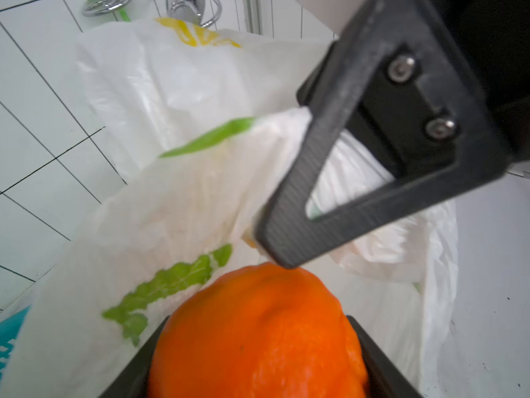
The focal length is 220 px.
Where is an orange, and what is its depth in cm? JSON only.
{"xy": [261, 336], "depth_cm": 6.0}
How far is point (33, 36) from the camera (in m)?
0.288
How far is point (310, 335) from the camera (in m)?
0.062
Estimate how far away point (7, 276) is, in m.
0.354
